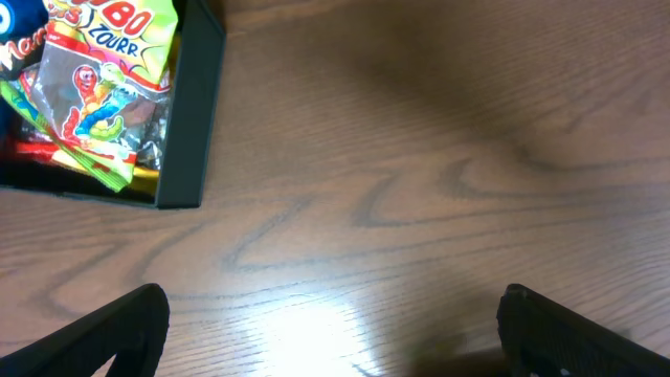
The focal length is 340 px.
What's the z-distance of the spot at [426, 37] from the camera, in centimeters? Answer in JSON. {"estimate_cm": 34.6}
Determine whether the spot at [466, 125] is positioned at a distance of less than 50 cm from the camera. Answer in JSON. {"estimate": true}
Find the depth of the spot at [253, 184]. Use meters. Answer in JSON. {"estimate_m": 0.341}
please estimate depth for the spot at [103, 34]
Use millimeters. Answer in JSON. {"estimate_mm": 260}
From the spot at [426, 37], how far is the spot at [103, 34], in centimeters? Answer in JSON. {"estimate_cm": 28.9}
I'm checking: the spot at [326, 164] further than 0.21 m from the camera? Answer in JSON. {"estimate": true}
